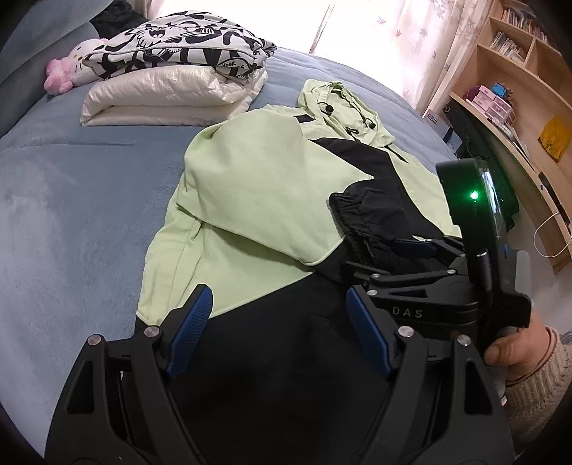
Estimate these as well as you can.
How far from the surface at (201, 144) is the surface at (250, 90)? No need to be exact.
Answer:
21 cm
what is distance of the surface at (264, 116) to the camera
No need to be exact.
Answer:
25 cm
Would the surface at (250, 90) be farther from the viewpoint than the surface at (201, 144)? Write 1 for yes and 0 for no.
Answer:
1
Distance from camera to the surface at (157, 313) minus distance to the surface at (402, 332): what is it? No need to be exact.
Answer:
7 cm
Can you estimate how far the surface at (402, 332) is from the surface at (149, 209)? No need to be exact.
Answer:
24 cm
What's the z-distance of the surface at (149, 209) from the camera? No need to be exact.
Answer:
21 cm
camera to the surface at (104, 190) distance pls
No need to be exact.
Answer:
20 cm
